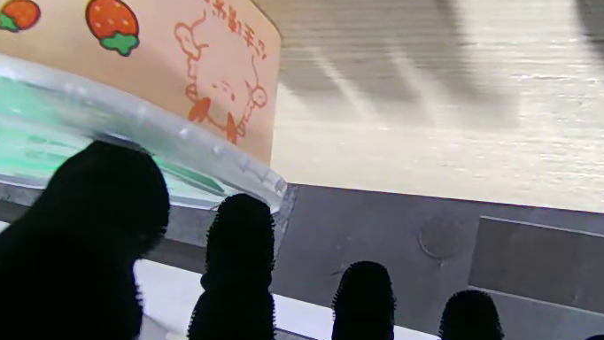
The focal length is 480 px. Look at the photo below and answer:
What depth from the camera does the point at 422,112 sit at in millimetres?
212

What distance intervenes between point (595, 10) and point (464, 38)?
3.6cm

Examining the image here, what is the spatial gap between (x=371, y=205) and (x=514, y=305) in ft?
0.453

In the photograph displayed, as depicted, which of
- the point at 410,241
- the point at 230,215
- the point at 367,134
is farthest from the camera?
the point at 410,241

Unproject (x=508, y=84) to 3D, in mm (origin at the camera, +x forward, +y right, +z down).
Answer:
(173, 74, -31)

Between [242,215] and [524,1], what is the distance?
0.305 feet

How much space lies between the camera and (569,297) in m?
0.352

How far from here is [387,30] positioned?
0.502 ft

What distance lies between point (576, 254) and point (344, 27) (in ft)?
0.987

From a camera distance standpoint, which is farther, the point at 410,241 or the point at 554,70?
the point at 410,241

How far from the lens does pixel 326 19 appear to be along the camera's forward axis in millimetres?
152

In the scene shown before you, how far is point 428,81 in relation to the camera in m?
0.183

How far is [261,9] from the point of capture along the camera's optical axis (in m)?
0.152

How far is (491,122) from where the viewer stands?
0.213 metres

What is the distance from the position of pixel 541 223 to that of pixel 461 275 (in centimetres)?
7.3

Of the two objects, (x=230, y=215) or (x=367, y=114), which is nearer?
(x=230, y=215)

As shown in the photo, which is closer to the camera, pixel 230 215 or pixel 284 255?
pixel 230 215

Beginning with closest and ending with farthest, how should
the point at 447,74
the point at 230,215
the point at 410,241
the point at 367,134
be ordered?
the point at 230,215 < the point at 447,74 < the point at 367,134 < the point at 410,241

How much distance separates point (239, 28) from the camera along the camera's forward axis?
0.452ft

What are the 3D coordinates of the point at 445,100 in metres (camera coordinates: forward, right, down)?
(0.197, 0.059, -0.028)

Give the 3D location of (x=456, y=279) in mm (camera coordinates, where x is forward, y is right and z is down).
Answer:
(382, 123, 87)

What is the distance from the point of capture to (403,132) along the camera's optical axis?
0.242 metres

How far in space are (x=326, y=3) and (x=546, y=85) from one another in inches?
3.30
